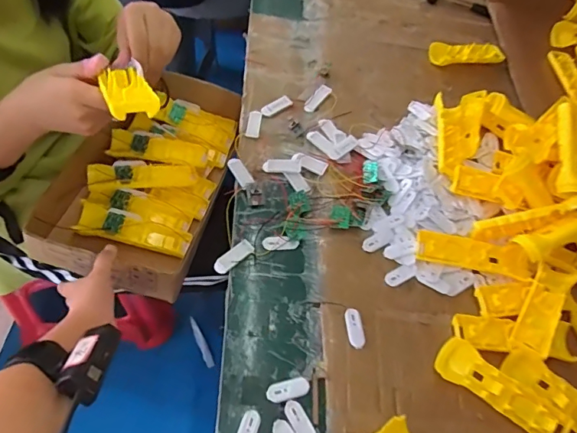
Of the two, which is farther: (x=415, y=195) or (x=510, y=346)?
(x=415, y=195)

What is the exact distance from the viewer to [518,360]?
1.796 feet

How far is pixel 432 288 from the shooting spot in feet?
1.960

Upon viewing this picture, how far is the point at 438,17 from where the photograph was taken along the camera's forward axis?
937mm

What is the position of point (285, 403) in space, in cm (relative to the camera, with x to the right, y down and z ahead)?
(-0.4, 21.3, 50.2)

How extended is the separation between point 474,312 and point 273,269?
0.273 m

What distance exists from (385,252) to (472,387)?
0.651 ft

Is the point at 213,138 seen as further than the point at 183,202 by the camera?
Yes

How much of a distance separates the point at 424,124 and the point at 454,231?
194mm

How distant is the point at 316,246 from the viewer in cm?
61.1

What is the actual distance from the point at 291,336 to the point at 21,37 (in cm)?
53.1

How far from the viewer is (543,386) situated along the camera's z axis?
0.554m

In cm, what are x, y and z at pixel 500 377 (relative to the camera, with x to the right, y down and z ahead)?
(25.8, 19.6, 53.7)

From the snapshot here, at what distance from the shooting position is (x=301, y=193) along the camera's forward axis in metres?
0.647

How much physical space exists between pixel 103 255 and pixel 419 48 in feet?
2.288

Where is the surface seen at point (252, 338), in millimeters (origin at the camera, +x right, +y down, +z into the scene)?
(-43, 149, 539)

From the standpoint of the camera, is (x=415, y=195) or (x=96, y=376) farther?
(x=415, y=195)

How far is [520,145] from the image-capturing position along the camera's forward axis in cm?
63.8

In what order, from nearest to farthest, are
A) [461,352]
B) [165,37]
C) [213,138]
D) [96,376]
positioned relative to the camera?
1. [96,376]
2. [165,37]
3. [461,352]
4. [213,138]

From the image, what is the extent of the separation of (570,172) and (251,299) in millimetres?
485

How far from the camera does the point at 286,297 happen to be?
574 millimetres

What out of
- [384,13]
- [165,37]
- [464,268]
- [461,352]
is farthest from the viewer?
[384,13]

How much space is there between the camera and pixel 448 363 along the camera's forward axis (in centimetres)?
54.4
